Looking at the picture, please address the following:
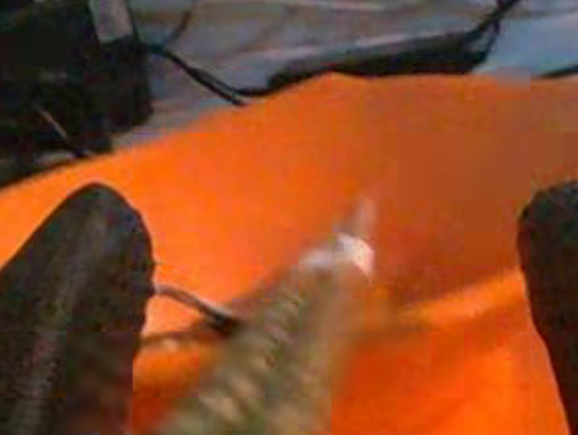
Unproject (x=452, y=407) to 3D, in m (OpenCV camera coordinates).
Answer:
(0.036, 0.042, 0.187)

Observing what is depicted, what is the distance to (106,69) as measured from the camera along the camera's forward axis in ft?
1.945

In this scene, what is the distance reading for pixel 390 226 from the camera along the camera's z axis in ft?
0.852

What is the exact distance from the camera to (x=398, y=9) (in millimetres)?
544

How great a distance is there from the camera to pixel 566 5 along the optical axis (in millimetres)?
505

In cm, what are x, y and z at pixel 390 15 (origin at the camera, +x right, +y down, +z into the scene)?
(6.7, -13.4, 54.8)

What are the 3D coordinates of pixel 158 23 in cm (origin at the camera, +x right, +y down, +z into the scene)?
(-10.2, -15.1, 63.8)

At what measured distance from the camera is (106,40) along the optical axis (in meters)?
0.597

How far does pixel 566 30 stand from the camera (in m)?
0.504

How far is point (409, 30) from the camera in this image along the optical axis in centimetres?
54.5

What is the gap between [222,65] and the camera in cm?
62.1

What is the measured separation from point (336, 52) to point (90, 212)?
483 mm

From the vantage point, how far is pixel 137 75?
616 millimetres
